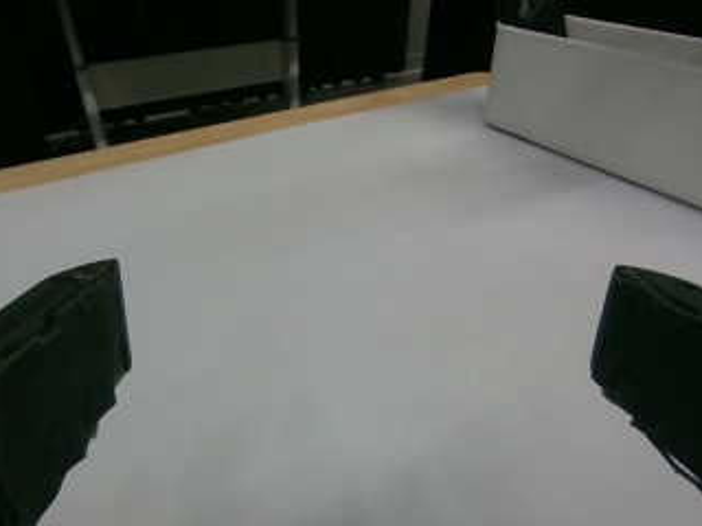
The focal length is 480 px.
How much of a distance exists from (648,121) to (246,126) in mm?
371

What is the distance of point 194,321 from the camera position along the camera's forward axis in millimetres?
249

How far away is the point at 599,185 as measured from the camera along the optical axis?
39.9 cm

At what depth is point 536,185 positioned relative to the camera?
39.5 centimetres

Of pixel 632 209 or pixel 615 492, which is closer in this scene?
pixel 615 492

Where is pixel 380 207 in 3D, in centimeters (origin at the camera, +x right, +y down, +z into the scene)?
(2.1, -4.1, 35.5)

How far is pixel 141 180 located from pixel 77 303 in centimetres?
33.4

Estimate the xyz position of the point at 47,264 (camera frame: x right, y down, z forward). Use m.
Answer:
(-0.188, 0.001, 0.279)

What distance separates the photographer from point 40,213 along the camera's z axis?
12.73 inches

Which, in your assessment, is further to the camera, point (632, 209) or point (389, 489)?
point (632, 209)

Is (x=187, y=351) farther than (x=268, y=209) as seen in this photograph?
No

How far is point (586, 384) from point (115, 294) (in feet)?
0.720

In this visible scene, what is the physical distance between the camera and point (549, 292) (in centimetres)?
28.6

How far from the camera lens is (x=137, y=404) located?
8.05 inches

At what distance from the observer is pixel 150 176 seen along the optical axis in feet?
1.234

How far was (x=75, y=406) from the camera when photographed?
0.070 m

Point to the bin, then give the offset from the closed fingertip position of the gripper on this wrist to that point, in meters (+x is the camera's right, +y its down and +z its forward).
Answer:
(628, 132), offset (0.214, -0.109, 0.274)

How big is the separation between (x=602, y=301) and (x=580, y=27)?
32.6 centimetres
